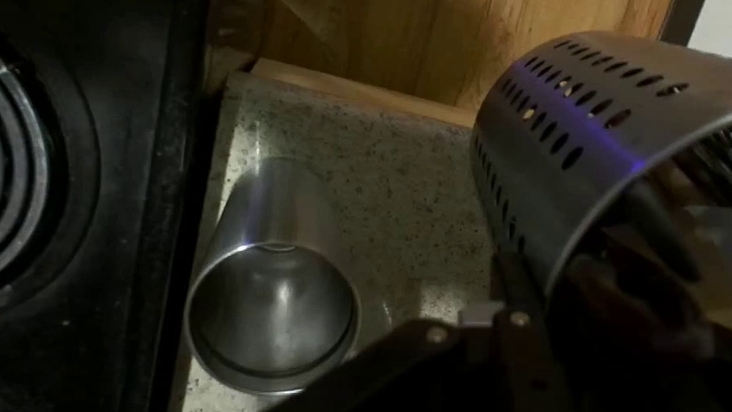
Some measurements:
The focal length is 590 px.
Along the camera's viewing axis, the bench at pixel (412, 178) is 0.458 meters out.
From the viewpoint of this photo, the cutlery holder at pixel (597, 138) is 0.150 meters away.
The Euclidean distance from the spot at pixel (60, 321) to the spot at pixel (417, 287) measures 0.255 meters.
